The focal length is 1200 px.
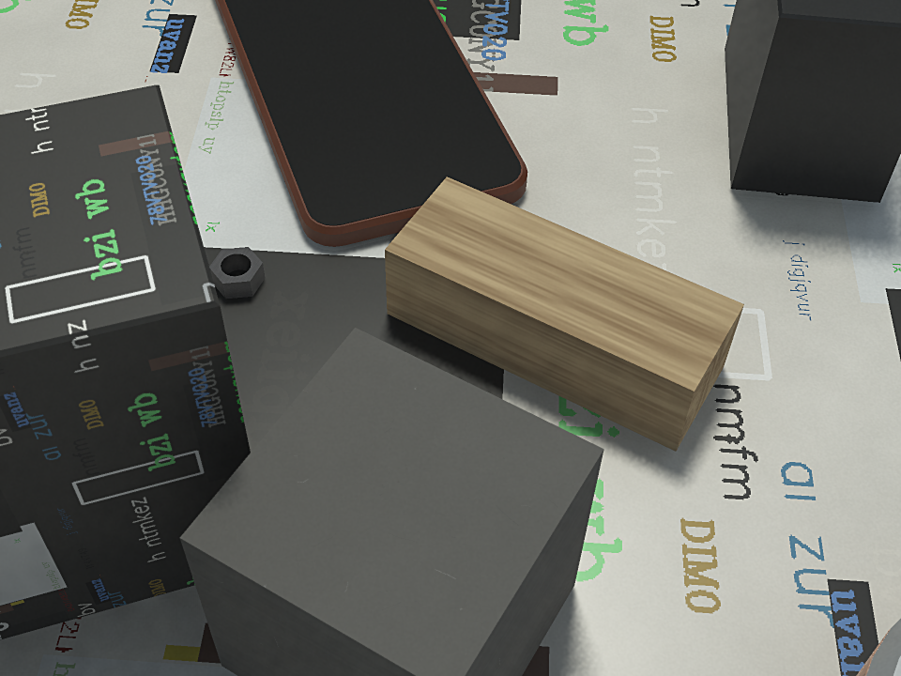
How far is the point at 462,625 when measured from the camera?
212mm

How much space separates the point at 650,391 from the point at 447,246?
0.065m

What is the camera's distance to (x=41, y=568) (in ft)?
0.829

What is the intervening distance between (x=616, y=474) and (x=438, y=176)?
0.107m

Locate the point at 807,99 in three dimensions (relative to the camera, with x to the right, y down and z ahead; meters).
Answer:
(0.099, -0.066, 0.333)

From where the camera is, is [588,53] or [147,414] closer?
[147,414]

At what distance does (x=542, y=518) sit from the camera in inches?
8.87

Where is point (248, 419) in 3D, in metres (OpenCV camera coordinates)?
(-0.052, 0.021, 0.309)

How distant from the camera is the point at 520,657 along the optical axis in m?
0.254

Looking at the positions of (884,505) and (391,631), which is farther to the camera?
(884,505)

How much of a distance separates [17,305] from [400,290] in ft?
0.423

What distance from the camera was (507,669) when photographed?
245 millimetres

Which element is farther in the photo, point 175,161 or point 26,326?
point 175,161

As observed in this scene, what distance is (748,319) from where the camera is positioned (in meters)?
0.332

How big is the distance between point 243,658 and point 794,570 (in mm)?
130

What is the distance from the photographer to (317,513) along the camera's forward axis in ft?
0.739

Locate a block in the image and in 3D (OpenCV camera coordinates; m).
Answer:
(560, 310), at (0.028, -0.007, 0.299)

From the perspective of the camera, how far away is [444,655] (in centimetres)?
20.8
